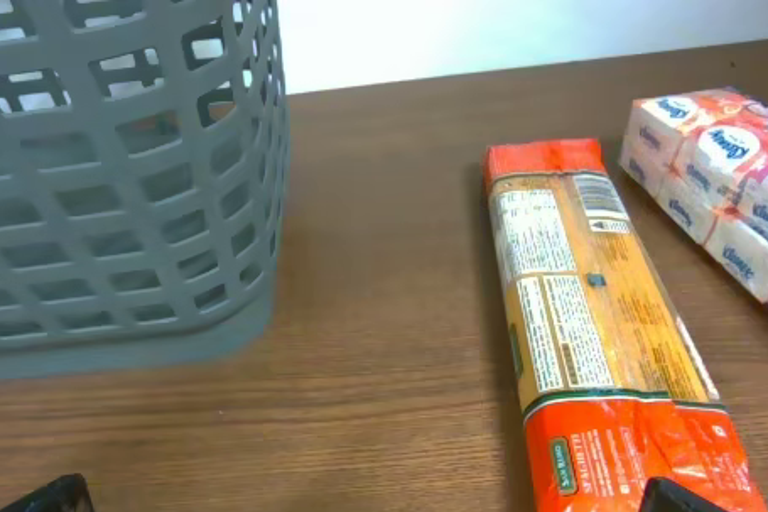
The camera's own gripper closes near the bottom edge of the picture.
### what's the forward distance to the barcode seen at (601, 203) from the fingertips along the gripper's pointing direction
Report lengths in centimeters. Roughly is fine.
approximately 26 centimeters

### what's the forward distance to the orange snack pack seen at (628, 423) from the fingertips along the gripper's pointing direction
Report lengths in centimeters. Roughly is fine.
approximately 11 centimeters

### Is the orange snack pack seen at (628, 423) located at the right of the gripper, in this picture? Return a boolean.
true

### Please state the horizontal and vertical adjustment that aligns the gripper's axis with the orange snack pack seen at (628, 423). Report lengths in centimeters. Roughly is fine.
11 centimeters to the right, 6 centimeters down

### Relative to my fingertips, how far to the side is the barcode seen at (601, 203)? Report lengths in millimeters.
144 millimeters to the right

